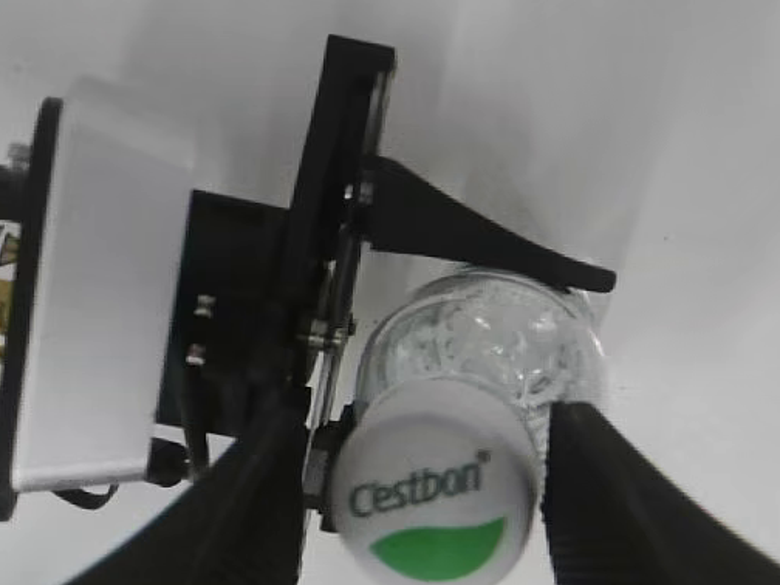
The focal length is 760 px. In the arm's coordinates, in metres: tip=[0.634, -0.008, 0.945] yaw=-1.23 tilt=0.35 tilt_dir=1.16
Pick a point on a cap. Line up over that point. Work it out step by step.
Cap: at (432, 494)
Spot straight below the gripper: (425, 462)
Gap right in the image ≈ 0.004 m
Gap up in the image ≈ 0.001 m
Image right, in the arm's axes = (cos(yaw), sin(yaw)) = (cos(-1.23), sin(-1.23)) = (0.334, -0.942)
Image up, in the arm's axes = (-sin(yaw), cos(yaw)) = (0.942, 0.334)
Move = gap right × image right + gap up × image up = 0.004 × (0.334, -0.942) + 0.001 × (0.942, 0.334) = (0.002, -0.003) m
New position = tip + move = (0.634, -0.008) + (0.002, -0.003) = (0.636, -0.011) m
Length of the move = √(0.002² + (-0.003)²) = 0.004 m
Already lined up (within 0.02 m)? 0.004 < 0.02, so yes
